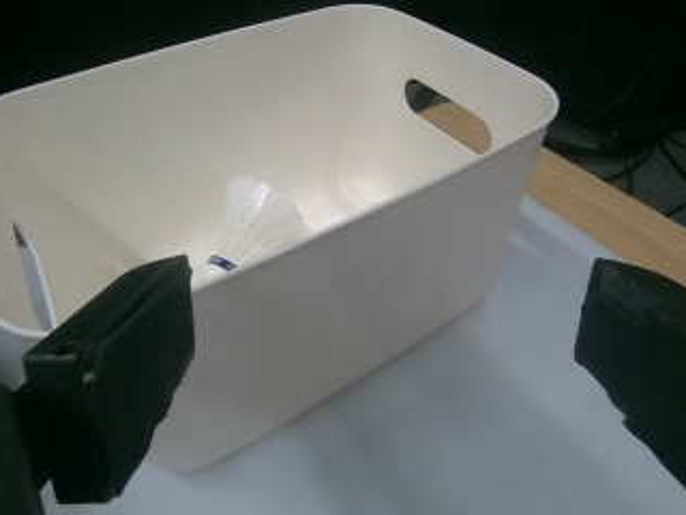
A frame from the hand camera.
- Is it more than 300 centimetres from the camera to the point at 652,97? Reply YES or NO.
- NO
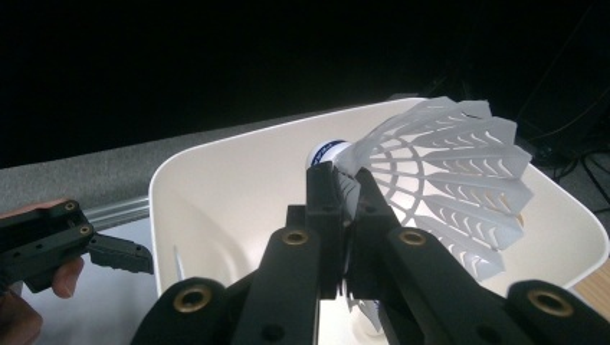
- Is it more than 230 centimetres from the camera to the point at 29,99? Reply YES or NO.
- NO
